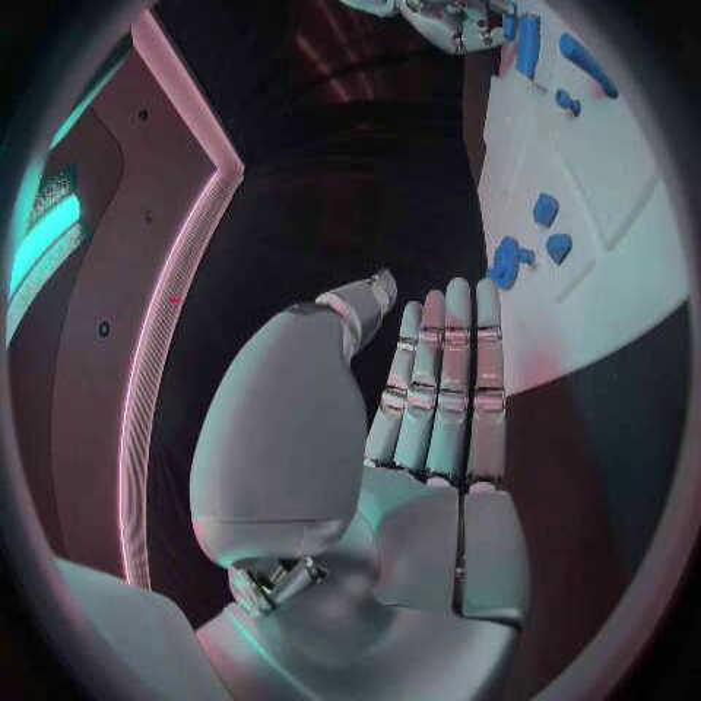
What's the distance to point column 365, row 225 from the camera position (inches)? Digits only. 34.9
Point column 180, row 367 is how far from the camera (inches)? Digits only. 41.3
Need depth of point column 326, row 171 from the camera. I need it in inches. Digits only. 42.4
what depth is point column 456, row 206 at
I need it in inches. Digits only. 30.6
